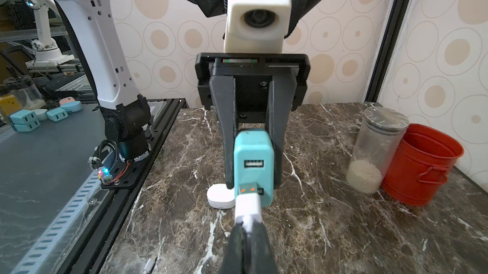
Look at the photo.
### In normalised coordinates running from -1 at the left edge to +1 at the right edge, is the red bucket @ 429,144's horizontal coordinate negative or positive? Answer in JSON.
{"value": "positive"}

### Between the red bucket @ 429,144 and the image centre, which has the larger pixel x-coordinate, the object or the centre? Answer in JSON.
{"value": "the object"}

